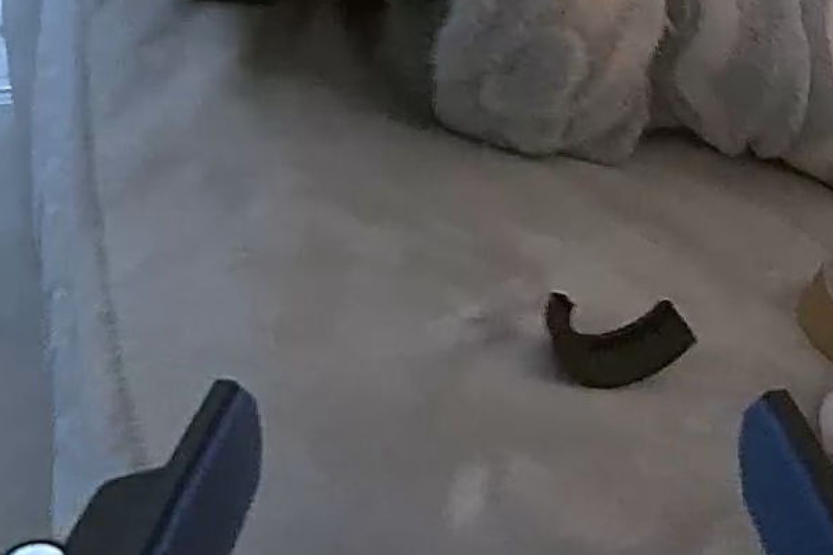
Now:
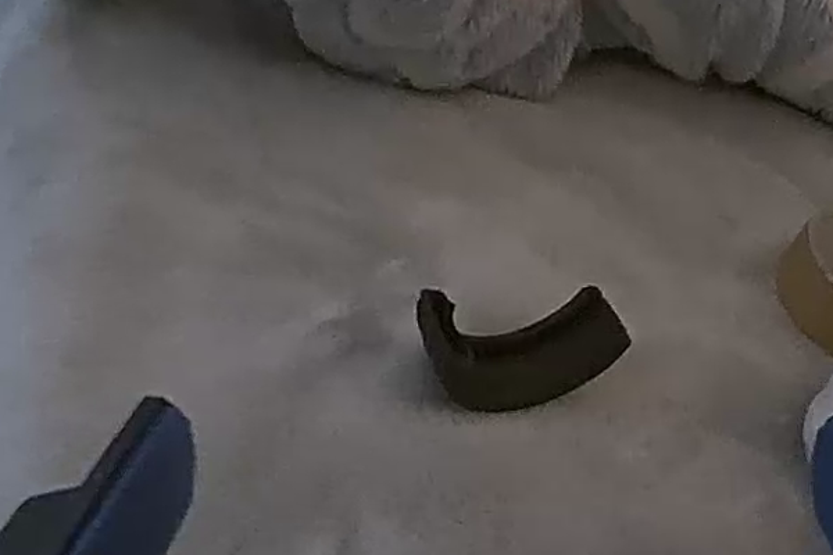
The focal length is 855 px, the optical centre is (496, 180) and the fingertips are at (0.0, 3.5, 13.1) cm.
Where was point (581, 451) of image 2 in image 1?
[660, 419]
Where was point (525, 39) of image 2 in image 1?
[609, 117]
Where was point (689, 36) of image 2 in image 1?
[732, 119]
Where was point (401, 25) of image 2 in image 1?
[519, 101]
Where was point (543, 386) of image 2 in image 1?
[631, 371]
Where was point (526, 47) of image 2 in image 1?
[609, 123]
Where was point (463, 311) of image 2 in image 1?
[578, 311]
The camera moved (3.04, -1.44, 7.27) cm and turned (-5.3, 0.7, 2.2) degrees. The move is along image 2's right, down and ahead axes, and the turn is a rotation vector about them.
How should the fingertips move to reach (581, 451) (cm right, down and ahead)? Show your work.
Match in image 1: (660, 419)
Lens distortion: small
Corrected for the turn = (660, 419) rotated by (5.3, -0.7, -2.2) degrees = (653, 329)
Disparity in y = 329 - 451 = -122 px
Pixels from centre = 329 - 180 = 149 px
Depth = (focal length × move down - pixels from centre × move ahead) / disparity = (855 × (-1.44) - 149 × 7.27) / (-122) = (-1231.2 - 1083.23) / (-122) = -2314.43 / (-122) = 19.0 cm
Right of the camera ≈ 2.0 cm
Down from the camera ≈ 6.2 cm
Offset = (right, down, depth) - fingertips = (2.0, 6.2, 19.0) - (0.0, 3.5, 13.1) = (2.0, 2.7, 5.9) cm
If I closed now, would that point be between the fingertips? no
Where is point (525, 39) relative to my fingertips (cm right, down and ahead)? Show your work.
Match in image 1: (609, 117)
Lens distortion: small
Corrected for the turn = (609, 117) rotated by (5.3, -0.7, -2.2) degrees = (596, 33)
Disparity in x = 596 - 525 = 71 px
Pixels from centre = 596 - 496 = 100 px
Depth = (focal length × move right - pixels from centre × move ahead) / disparity = (855 × 3.04 - 100 × 7.27) / 71 = (2599.2 - 727) / 71 = 1872.2 / 71 = 26.4 cm
Right of the camera = (x - centre x) × depth / focal length = (525 - 496) × 26.4 / 855 = 0.9 cm
Down from the camera = (y - centre y) × depth / focal length = (39 - 180) × 26.4 / 855 = -4.4 cm
Offset = (right, down, depth) - fingertips = (0.9, -4.4, 26.4) - (0.0, 3.5, 13.1) = (0.9, -7.9, 13.3) cm
If I closed now, would that point be between the fingertips? no
